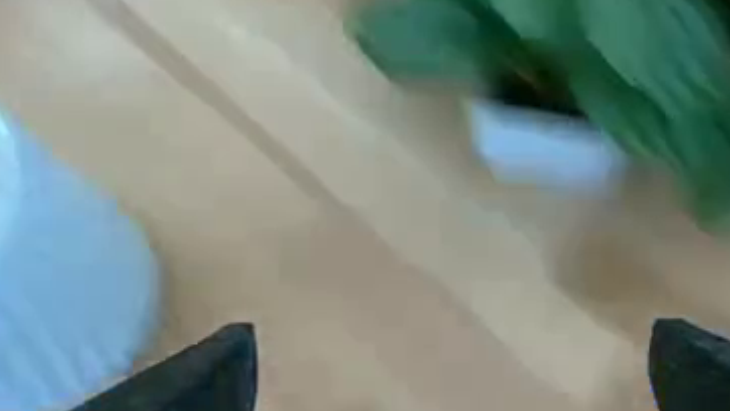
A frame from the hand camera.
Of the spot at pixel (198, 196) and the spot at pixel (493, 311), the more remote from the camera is the spot at pixel (198, 196).
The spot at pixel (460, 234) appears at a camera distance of 0.329 meters.
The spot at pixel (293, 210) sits 0.352 meters from the camera.
